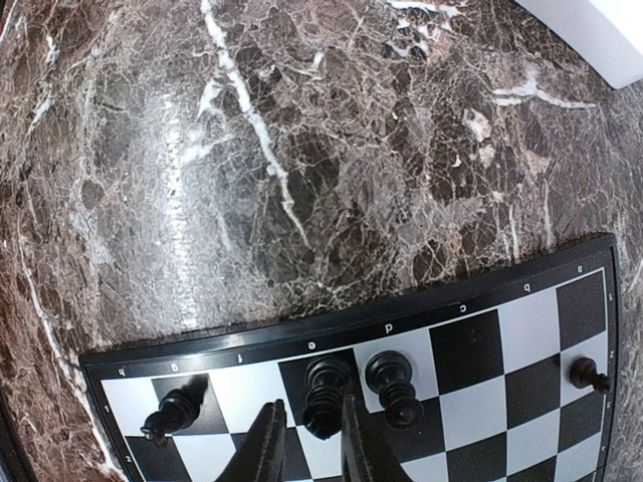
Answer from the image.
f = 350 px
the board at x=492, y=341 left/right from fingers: Right: 8cm
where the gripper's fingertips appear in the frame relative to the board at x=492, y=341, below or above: Below
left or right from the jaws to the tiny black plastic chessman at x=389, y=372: Right
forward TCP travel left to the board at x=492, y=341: 4cm
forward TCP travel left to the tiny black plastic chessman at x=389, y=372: 3cm
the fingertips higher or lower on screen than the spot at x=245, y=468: Higher
